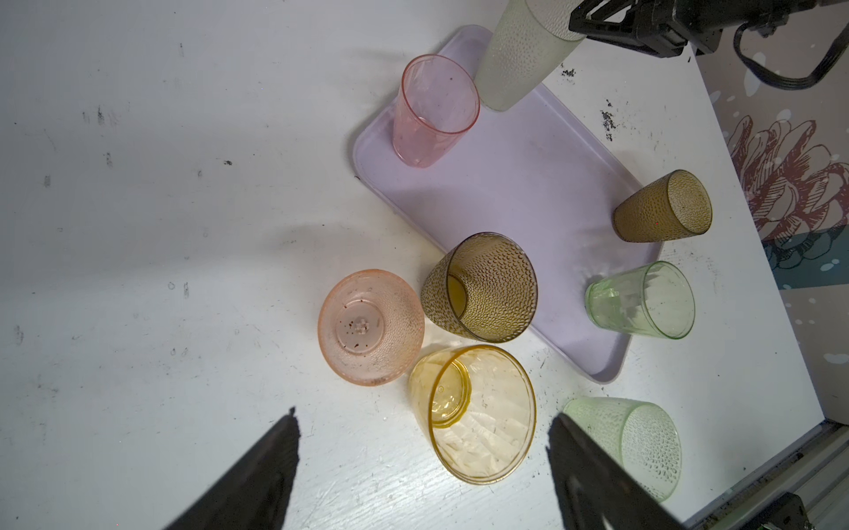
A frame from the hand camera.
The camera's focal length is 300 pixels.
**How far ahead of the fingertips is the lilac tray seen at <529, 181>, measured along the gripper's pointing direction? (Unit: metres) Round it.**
Looking down the gripper's axis, the fingertips are behind the lilac tray seen at <529, 181> by 0.31 m.

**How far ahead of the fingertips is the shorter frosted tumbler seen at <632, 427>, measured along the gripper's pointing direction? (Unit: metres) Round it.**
Looking down the gripper's axis, the fingertips are behind the shorter frosted tumbler seen at <632, 427> by 0.11 m.

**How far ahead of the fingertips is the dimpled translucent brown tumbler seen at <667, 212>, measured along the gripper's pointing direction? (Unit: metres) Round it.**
Looking down the gripper's axis, the fingertips are behind the dimpled translucent brown tumbler seen at <667, 212> by 0.25 m.

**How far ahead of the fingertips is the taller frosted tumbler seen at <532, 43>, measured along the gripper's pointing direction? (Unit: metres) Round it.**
Looking down the gripper's axis, the fingertips are behind the taller frosted tumbler seen at <532, 43> by 0.27 m.

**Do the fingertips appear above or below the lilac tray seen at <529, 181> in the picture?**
In the picture, the fingertips are below the lilac tray seen at <529, 181>.

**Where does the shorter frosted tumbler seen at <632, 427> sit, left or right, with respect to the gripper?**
The side of the gripper that the shorter frosted tumbler seen at <632, 427> is on is the right.

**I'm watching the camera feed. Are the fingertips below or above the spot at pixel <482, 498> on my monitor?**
The fingertips appear above the spot at pixel <482, 498> in the camera image.

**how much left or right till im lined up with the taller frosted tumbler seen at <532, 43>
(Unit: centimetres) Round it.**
The left/right gap between the gripper fingers and the taller frosted tumbler seen at <532, 43> measures 11 cm to the right.

